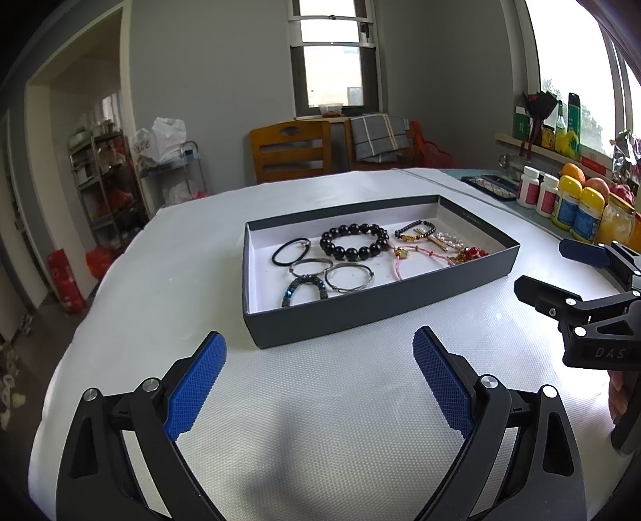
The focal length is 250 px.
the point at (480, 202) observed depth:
42.9 centimetres
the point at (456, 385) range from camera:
6.2 centimetres
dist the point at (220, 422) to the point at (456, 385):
15.1 centimetres
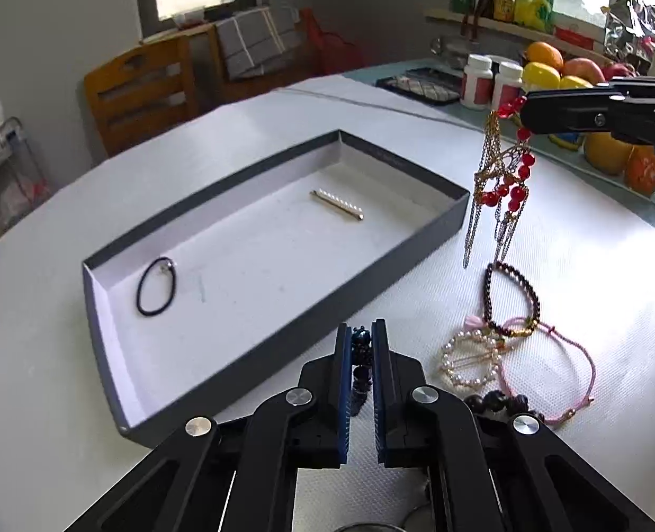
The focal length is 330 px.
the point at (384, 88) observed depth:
53.7 centimetres
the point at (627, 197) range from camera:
28.7 centimetres
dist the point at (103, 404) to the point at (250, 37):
117.0 centimetres
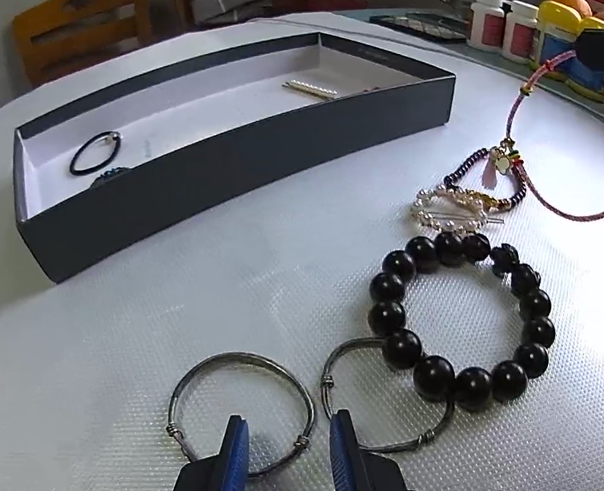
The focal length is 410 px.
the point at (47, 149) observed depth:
28.2 centimetres
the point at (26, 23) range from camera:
87.7 centimetres
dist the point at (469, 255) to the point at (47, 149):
31.1 centimetres
